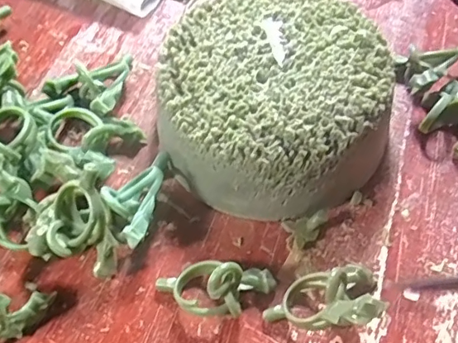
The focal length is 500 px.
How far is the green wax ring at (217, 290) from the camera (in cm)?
19.9
